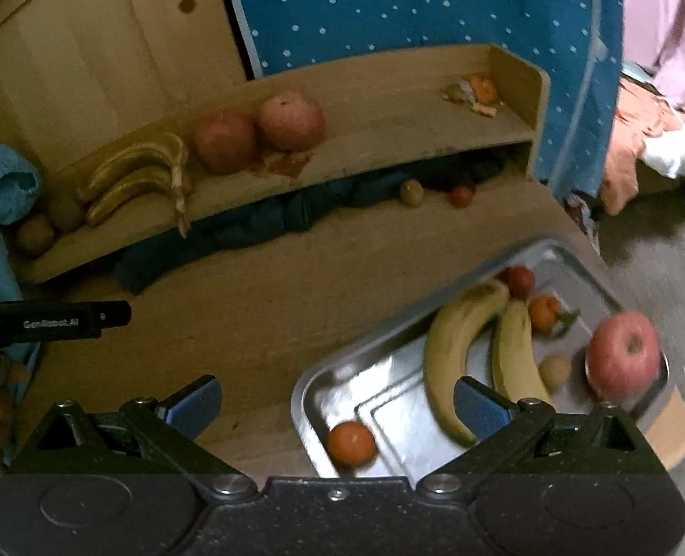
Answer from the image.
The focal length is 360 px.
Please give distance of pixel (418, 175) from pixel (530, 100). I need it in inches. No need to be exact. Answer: Between pixel (418, 175) and pixel (530, 100), the distance is 6 inches.
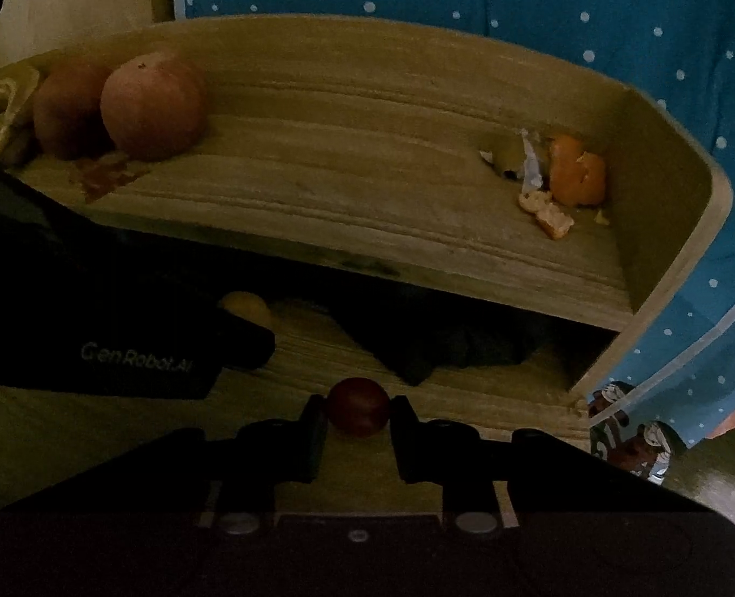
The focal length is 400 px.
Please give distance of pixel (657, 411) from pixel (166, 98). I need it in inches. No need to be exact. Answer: Between pixel (657, 411) and pixel (166, 98), the distance is 17 inches.
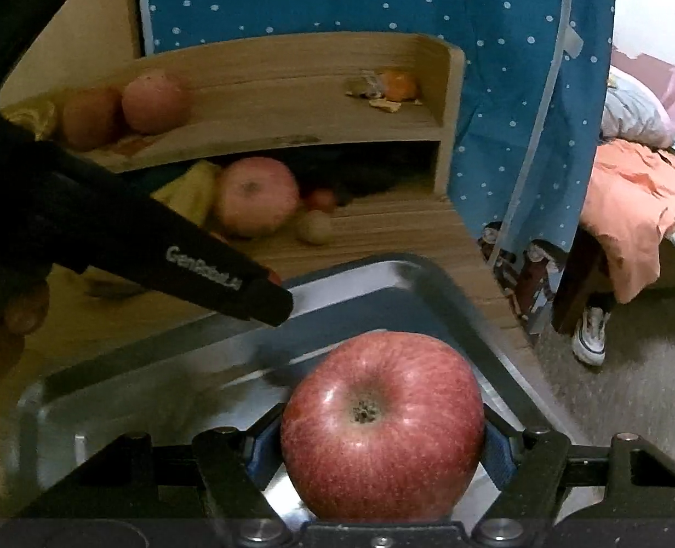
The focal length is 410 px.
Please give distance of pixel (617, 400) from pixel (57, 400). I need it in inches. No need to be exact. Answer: Between pixel (617, 400) and pixel (57, 400), the distance is 50 inches.
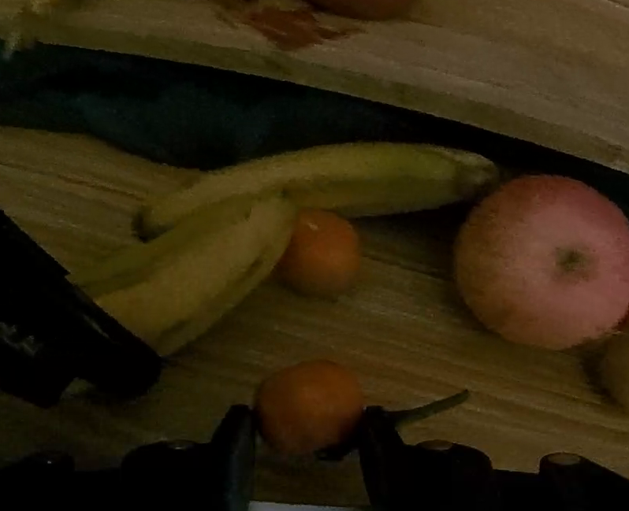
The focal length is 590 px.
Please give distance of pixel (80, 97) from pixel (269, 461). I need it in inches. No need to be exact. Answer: Between pixel (80, 97) and pixel (269, 461), the distance is 8 inches.
